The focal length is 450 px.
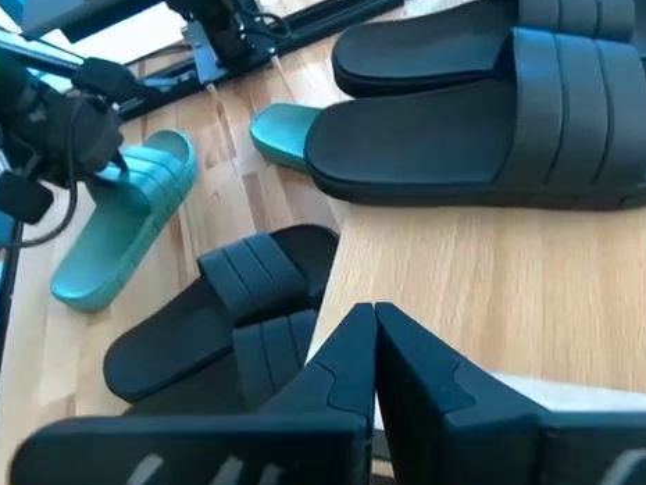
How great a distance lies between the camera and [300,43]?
717 millimetres

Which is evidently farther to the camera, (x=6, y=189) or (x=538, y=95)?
(x=6, y=189)

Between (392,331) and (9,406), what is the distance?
1.745 feet

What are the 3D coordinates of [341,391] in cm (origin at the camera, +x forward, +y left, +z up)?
(6.4, -0.3, -2.1)

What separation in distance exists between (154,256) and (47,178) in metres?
0.142

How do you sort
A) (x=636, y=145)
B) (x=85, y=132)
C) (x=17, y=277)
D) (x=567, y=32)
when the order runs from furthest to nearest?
(x=17, y=277), (x=85, y=132), (x=567, y=32), (x=636, y=145)

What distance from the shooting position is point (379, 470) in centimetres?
20.9

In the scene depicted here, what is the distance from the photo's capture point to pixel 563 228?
26.2cm

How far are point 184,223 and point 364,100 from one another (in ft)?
1.037

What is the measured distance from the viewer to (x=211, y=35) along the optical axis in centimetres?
68.4

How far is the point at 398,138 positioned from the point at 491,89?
69 millimetres

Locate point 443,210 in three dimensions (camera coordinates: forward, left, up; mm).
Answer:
(293, -79, 21)

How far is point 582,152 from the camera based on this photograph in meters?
0.223

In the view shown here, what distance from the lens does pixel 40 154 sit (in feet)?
1.336

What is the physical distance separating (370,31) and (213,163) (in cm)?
30.9

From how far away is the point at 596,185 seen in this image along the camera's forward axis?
0.232 m

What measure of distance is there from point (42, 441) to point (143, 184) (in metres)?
0.535

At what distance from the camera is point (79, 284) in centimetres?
49.7

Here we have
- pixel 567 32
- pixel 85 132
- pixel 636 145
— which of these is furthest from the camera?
pixel 85 132

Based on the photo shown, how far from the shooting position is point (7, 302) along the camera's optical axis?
558mm

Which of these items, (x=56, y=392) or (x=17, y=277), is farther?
(x=17, y=277)

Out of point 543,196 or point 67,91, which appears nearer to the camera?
point 543,196

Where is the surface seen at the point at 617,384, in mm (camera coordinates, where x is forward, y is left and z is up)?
(211, -142, -68)
